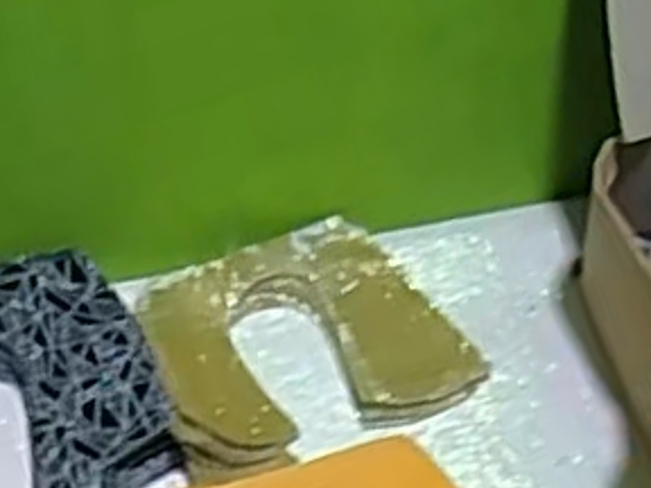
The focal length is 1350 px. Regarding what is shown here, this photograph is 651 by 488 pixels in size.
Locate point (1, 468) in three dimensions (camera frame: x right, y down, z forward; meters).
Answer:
(-0.158, 0.110, 0.648)

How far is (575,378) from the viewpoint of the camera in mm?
696

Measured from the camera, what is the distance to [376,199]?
2.438 ft

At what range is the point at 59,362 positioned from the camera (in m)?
0.66

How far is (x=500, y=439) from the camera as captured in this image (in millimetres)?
670

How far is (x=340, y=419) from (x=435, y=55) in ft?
0.65

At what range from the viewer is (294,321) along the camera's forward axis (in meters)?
0.71

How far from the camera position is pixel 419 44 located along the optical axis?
28.10 inches

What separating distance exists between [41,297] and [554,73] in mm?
292

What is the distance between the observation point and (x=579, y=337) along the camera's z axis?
2.342 ft

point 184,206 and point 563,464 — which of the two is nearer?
point 563,464

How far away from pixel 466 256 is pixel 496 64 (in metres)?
0.11

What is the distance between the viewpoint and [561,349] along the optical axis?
0.71 metres

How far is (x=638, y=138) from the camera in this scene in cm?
65.3

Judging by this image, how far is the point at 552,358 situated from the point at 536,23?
0.567ft

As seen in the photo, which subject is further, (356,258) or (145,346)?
(356,258)

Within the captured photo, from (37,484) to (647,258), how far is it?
29.5 centimetres

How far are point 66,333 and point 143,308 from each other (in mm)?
46

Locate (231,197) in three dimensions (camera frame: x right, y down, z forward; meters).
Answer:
(-0.051, -0.025, 0.730)

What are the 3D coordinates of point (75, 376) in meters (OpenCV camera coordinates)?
(-0.122, 0.065, 0.651)
